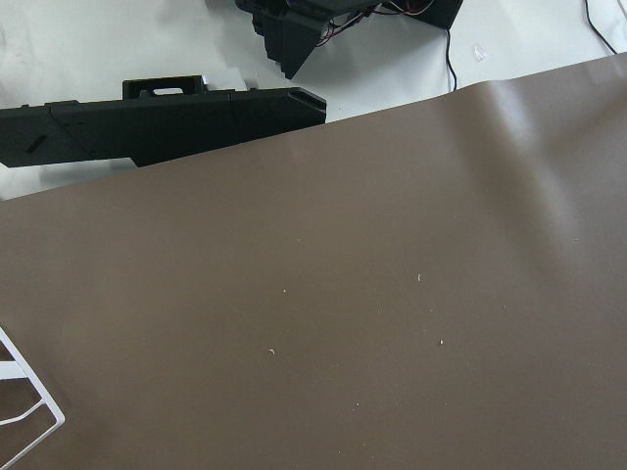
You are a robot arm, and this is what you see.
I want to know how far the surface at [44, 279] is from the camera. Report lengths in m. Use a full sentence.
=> The distance between the lens and the surface at [44, 279] is 0.473 m.
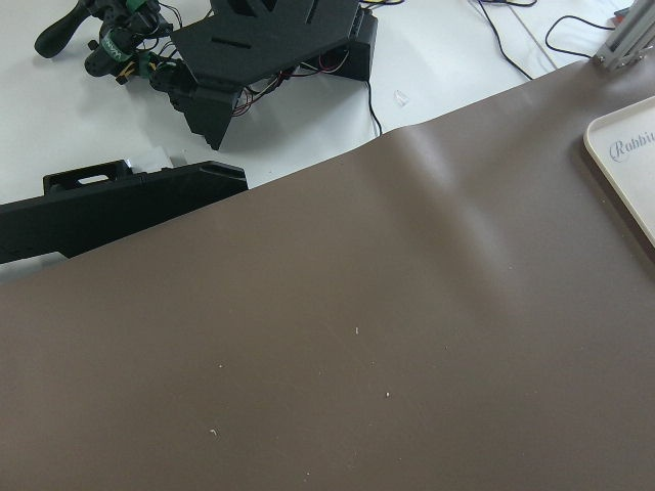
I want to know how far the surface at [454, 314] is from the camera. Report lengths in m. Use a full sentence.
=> The distance between the lens and the surface at [454, 314] is 0.523 m.
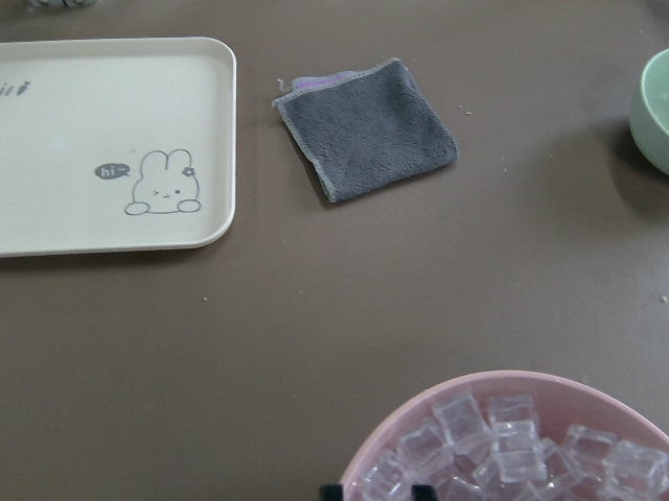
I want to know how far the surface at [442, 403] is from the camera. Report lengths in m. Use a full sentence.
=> The distance between the lens and the surface at [442, 403] is 0.242 m.
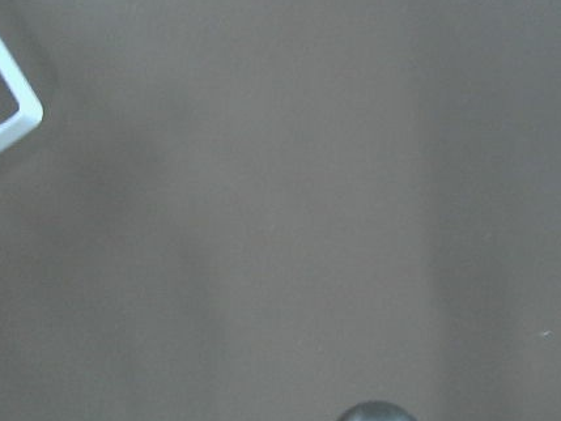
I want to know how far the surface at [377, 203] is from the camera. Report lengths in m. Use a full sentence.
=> The distance between the lens and the surface at [377, 203] is 0.271 m.
